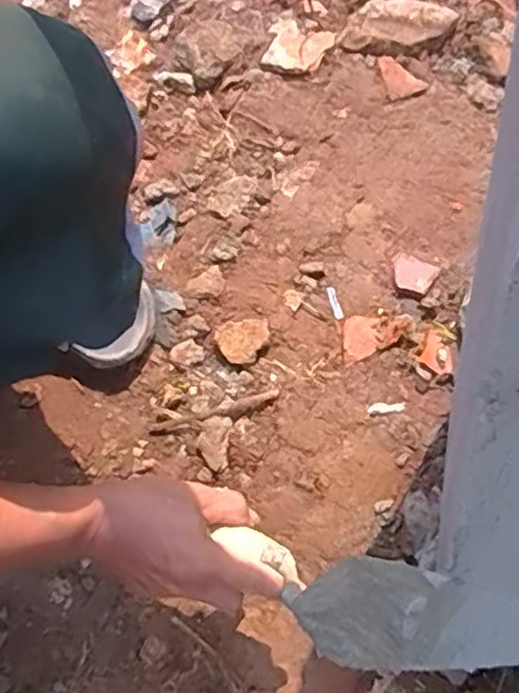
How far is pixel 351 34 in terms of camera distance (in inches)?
28.69

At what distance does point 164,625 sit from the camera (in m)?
0.532

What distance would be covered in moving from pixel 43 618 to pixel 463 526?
0.367 metres

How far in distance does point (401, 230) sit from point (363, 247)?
4.3 centimetres

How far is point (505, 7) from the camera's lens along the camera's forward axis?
0.723 m

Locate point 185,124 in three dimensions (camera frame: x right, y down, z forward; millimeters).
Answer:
(-82, -248, 745)

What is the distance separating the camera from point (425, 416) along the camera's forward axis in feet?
1.924

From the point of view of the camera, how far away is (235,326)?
2.025 feet

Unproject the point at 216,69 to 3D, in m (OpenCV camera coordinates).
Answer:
(-0.048, -0.313, 0.755)

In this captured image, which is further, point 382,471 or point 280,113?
point 280,113

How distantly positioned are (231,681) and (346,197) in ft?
1.485

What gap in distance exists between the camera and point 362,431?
56.8cm

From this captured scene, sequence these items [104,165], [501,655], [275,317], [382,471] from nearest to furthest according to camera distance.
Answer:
[104,165]
[501,655]
[382,471]
[275,317]

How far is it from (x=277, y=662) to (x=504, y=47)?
631mm

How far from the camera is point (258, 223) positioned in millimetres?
660

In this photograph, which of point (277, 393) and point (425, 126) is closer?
point (277, 393)

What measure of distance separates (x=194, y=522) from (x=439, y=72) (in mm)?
544

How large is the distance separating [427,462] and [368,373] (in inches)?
3.60

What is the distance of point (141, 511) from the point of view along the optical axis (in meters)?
0.423

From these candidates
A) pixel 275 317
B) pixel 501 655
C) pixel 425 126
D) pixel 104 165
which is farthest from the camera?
pixel 425 126

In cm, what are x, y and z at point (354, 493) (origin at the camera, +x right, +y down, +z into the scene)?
(7.9, 12.1, 55.4)

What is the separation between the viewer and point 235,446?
0.576 meters
